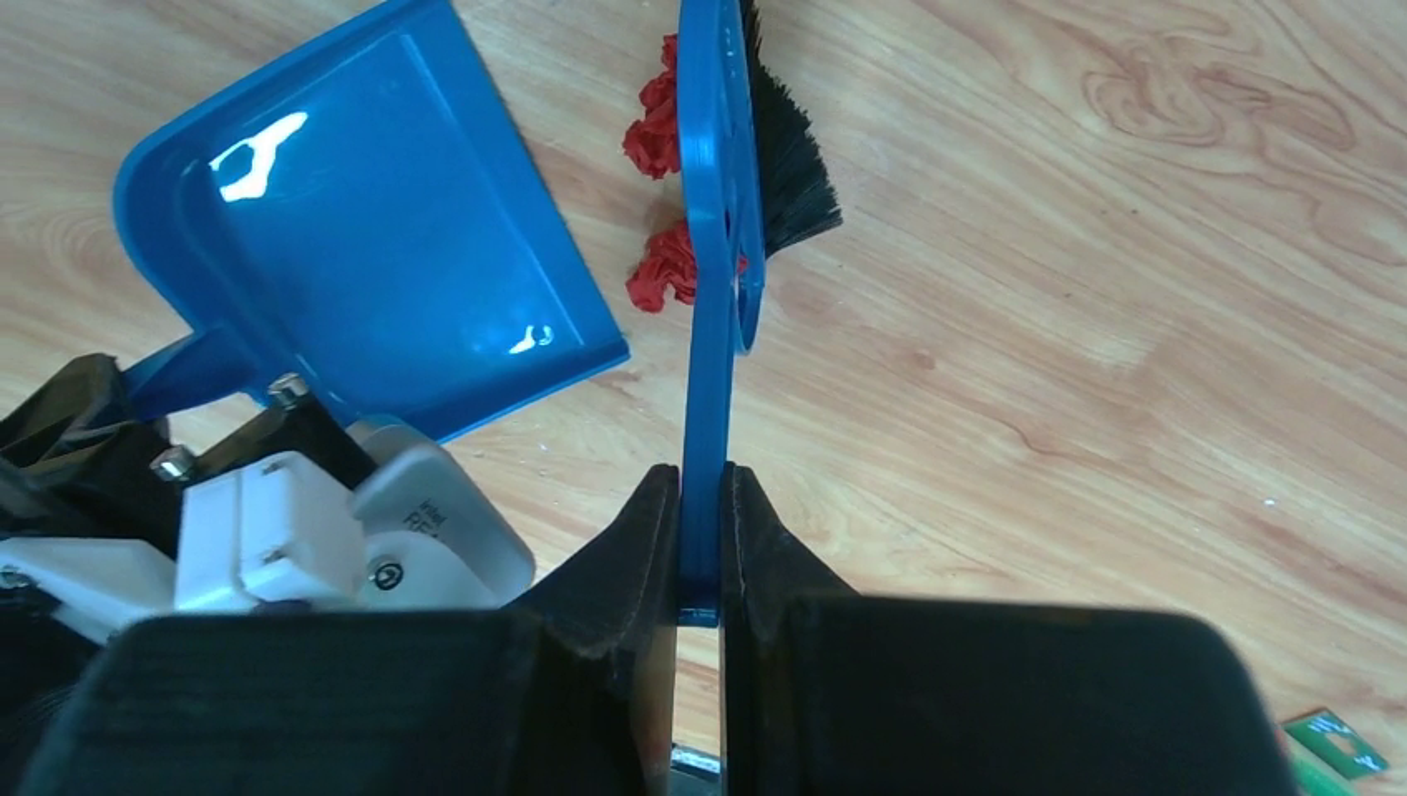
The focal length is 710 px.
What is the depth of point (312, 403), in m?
0.116
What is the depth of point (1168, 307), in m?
0.236
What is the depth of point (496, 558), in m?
0.132
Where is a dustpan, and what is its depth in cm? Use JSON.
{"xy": [344, 231], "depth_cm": 23.2}
